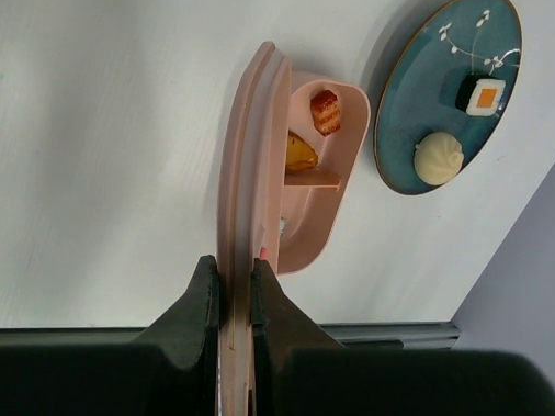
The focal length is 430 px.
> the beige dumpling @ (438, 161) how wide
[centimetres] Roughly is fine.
about 5 cm
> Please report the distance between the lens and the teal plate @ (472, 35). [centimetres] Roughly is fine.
about 44 cm
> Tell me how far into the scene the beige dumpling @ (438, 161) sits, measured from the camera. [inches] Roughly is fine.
about 18 in
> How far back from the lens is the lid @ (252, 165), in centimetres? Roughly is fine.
about 13 cm
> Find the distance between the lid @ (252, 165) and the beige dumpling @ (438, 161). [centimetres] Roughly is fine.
about 40 cm
